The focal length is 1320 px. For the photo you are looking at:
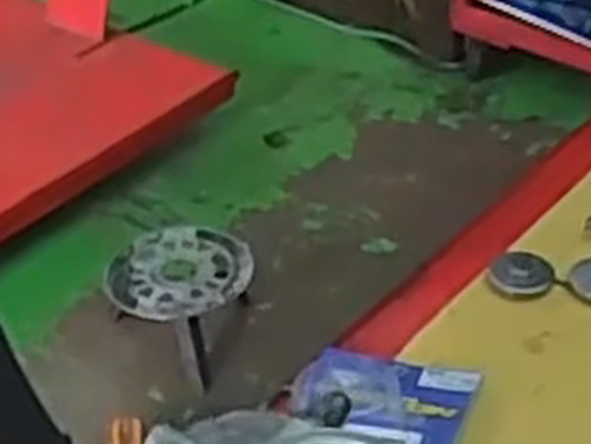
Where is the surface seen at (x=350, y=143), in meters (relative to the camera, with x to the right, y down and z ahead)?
(0.106, -0.152, 2.569)

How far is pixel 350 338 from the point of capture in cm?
105.1

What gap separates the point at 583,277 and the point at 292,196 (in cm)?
132.0

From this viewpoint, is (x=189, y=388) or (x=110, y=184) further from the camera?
(x=110, y=184)

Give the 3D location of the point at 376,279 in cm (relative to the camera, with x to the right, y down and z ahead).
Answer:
(13.6, 9.6, 221.8)

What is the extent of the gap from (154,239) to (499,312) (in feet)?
3.59

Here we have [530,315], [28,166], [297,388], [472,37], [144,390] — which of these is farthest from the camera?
[472,37]

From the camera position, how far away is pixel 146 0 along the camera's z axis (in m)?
2.92

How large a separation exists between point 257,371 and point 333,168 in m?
0.52

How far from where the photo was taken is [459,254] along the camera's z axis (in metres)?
1.10

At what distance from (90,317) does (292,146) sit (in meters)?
0.54

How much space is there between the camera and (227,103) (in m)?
2.52

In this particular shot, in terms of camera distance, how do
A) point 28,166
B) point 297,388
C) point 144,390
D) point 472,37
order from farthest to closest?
point 472,37
point 28,166
point 144,390
point 297,388

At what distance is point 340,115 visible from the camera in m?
2.60

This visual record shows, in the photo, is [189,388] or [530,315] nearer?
[530,315]

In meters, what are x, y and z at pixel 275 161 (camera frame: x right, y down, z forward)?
(-0.036, -0.113, 2.495)

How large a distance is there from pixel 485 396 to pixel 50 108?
1.64m

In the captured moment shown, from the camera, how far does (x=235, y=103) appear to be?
2.55 metres

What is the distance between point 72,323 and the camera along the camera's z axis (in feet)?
7.25

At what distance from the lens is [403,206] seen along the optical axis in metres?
2.39

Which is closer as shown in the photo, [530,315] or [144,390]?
[530,315]

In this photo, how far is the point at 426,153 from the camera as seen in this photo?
251.0 centimetres

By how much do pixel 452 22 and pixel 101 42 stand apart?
2.268ft
